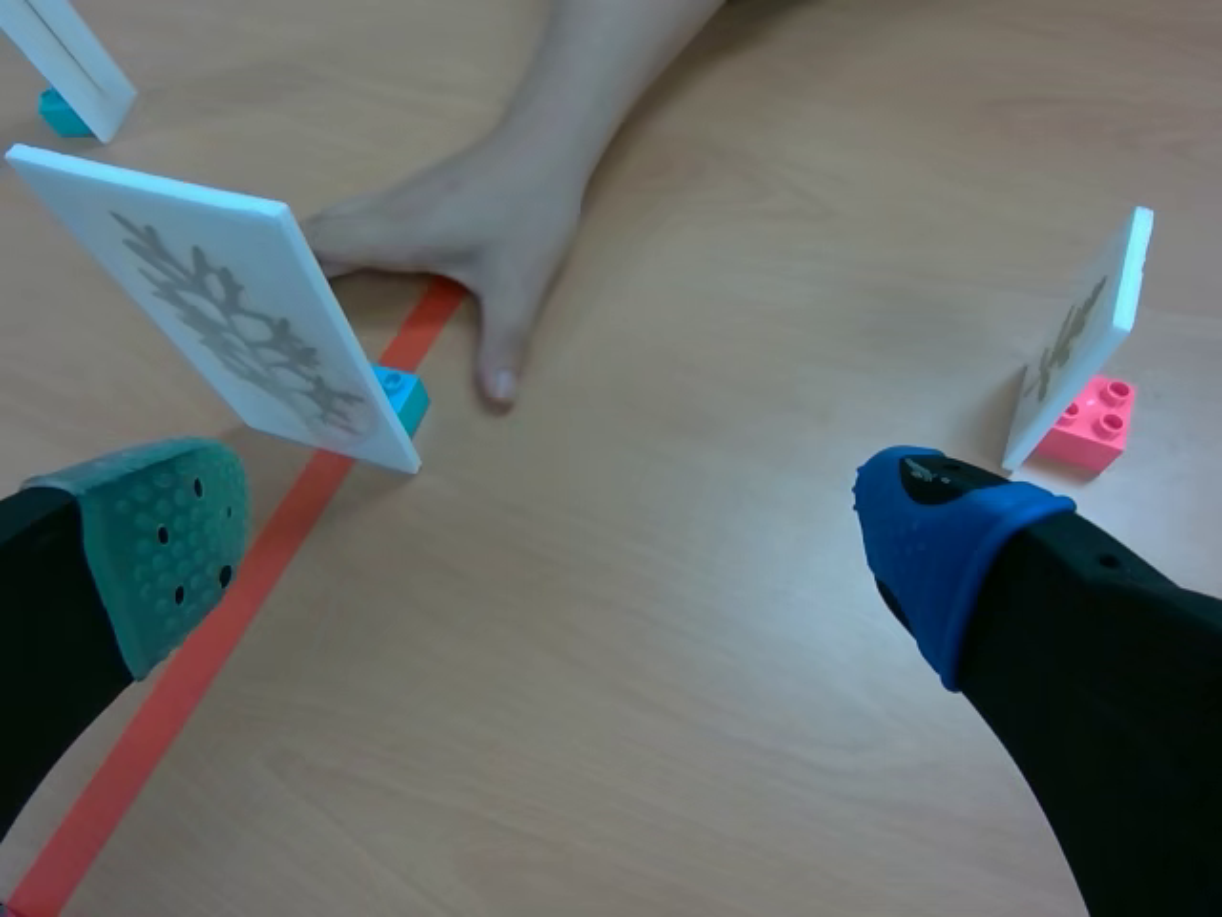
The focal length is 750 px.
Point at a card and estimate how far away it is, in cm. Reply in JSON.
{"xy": [1100, 316], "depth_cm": 24.1}
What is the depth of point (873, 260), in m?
0.369
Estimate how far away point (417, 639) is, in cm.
29.6
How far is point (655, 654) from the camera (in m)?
0.287
